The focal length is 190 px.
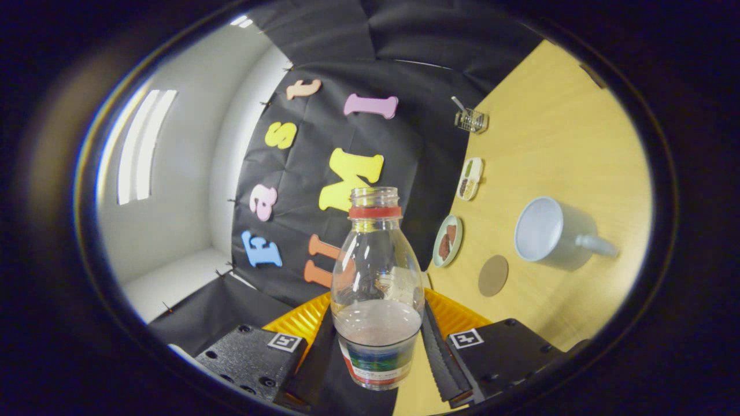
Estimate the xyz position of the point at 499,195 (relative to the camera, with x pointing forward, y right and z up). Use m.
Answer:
(0.380, 0.293, 0.053)

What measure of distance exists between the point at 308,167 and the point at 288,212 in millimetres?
306

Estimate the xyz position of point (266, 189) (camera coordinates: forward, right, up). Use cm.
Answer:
(100.7, -65.9, 18.0)

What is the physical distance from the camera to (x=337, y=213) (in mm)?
911

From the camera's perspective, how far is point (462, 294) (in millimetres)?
379

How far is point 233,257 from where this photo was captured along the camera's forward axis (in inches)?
45.01

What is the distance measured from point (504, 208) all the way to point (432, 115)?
0.681 m

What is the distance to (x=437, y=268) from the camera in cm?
61.4

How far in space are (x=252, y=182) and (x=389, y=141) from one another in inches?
35.79

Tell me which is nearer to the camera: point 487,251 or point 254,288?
point 487,251

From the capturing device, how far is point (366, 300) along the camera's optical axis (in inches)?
3.51

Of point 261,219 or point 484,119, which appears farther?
point 261,219

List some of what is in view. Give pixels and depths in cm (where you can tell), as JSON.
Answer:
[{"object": "wooden table", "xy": [555, 145]}, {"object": "coaster", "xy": [494, 275], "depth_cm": 29.2}, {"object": "cup", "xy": [552, 233]}, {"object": "bottle", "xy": [377, 283], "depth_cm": 9.1}]

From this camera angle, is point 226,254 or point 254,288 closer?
point 254,288

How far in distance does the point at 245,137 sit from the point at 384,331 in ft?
5.234

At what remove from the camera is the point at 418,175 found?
31.62 inches

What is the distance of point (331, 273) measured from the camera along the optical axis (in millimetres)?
951

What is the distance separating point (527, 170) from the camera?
284 millimetres
